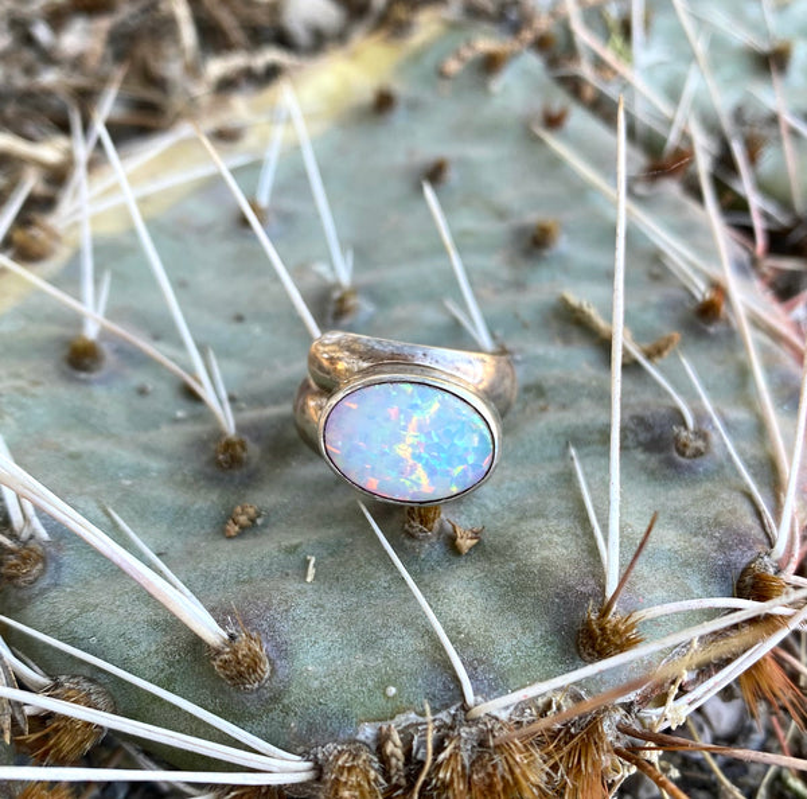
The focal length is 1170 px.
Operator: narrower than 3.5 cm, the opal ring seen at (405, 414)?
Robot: yes
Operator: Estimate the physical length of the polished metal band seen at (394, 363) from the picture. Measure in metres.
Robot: about 0.022 m
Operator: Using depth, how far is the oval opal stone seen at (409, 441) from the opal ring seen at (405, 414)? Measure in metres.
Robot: about 0.003 m
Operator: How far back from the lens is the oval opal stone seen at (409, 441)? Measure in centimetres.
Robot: about 11.8 cm
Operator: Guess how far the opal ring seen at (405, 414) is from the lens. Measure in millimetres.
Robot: about 117 mm
